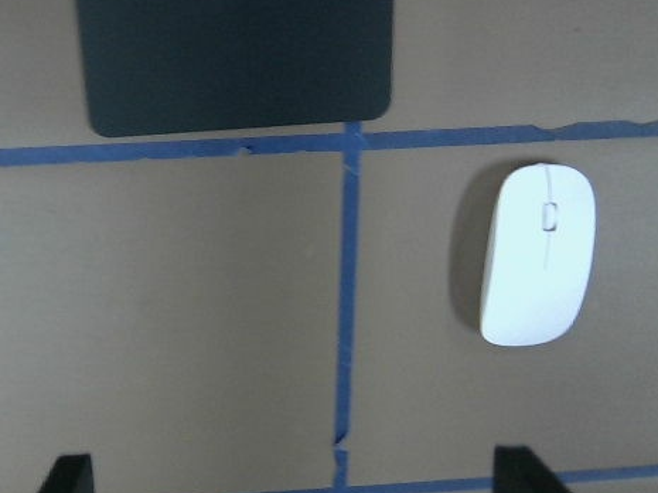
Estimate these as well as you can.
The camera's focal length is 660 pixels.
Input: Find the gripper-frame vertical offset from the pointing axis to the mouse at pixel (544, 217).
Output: 4.1 cm up.
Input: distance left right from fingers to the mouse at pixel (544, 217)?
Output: 15.6 cm right.
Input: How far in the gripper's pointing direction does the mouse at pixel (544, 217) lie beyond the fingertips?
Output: 21.2 cm.
